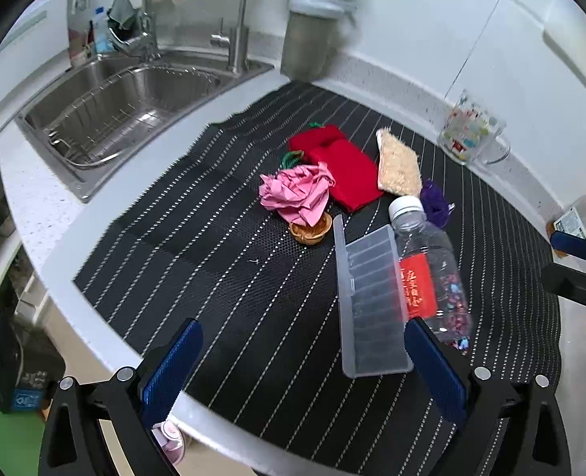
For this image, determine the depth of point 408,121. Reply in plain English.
Point 408,121 sits about 14 inches away.
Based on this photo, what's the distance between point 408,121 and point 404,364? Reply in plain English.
Best guess: 15 inches.
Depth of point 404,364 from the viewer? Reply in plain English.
Looks like 5 inches.
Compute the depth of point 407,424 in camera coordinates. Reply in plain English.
Approximately 5 inches.
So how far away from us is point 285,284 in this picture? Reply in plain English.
I'd estimate 7 inches.
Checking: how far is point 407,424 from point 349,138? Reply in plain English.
Roughly 12 inches in a straight line.
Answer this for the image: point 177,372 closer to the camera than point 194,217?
yep
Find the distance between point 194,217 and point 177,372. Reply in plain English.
roughly 6 inches
